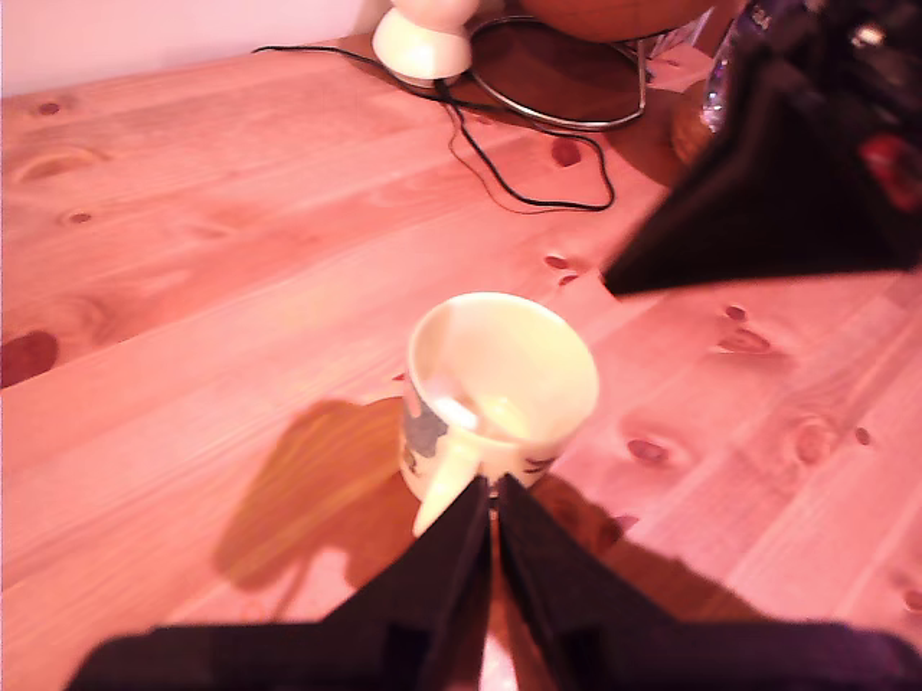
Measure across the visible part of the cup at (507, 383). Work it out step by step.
Physical size ≈ 8.8 cm
Edge pixels: (404, 430), (587, 348)
Size in pixels = √((587 - 404)² + (430 - 348)²) = 201 px
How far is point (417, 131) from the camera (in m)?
0.512
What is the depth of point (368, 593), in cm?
8.7
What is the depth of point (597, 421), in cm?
37.2
